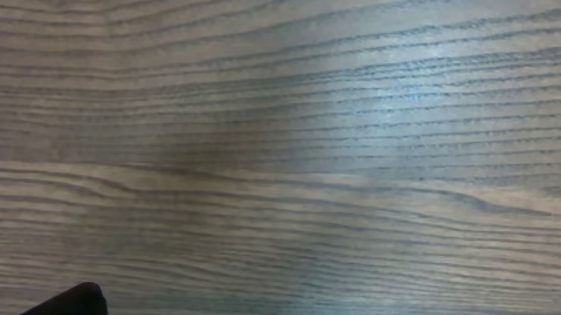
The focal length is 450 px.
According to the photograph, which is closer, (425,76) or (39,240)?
(425,76)

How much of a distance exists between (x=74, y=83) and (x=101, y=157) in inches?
1.67

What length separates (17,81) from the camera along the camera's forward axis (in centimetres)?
25.7

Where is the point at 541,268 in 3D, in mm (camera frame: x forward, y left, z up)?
(243, -151, -65)

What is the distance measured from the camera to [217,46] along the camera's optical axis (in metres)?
0.247

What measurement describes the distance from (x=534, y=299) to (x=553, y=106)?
112mm

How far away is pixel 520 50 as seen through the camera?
0.235 m

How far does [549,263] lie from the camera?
243 millimetres

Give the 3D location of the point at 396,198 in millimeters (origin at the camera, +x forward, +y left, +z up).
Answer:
(246, -66, -23)

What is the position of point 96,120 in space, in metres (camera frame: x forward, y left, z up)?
(0.255, 0.099, 0.020)

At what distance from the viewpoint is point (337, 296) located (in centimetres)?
25.4

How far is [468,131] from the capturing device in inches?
9.46

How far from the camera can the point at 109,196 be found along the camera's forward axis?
25.8 cm

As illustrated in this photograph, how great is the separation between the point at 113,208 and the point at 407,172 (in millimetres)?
164

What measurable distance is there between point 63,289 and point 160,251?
0.058m

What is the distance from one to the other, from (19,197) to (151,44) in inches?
4.37

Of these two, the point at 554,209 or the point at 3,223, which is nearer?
the point at 554,209

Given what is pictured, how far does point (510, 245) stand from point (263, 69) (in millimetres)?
172

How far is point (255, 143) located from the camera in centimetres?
25.0

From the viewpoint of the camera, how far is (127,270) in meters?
0.261

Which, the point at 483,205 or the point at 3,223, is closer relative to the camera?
the point at 483,205
